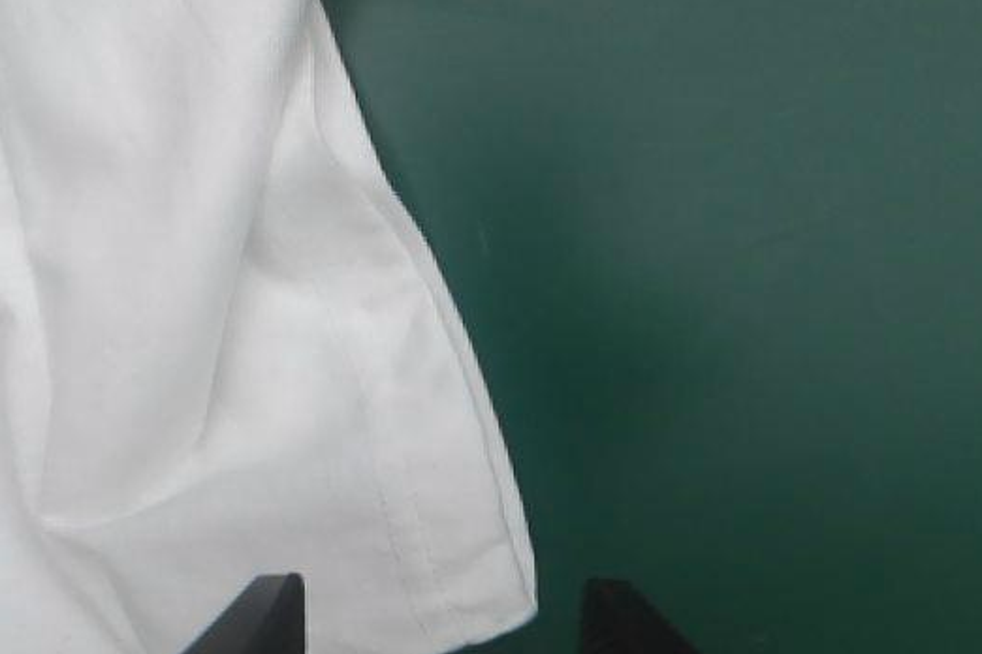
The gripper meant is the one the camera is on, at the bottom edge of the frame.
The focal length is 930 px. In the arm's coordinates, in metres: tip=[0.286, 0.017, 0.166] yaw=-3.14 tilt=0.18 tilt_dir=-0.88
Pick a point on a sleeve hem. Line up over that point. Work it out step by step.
Sleeve hem: pixel (452, 480)
Spot straight below the gripper: (473, 496)
Gap right in the image ~ -0.004 m
Gap up in the image ~ 0.003 m
Image right, in the arm's axes = (cos(yaw), sin(yaw)) = (cos(-3.14), sin(-3.14)) = (-1.000, -0.002)
Image up, in the arm's axes = (-sin(yaw), cos(yaw)) = (0.002, -1.000)
Move = gap right * image right + gap up * image up = -0.004 * (-1.000, -0.002) + 0.003 * (0.002, -1.000) = (0.004, -0.003) m
Target = tip + move = (0.286, 0.017) + (0.004, -0.003) = (0.290, 0.014) m
Length of the move = sqrt(0.004**2 + (-0.003)**2) = 0.005 m
Lined up to begin with (within 0.02 m)? 0.005 < 0.02, so yes
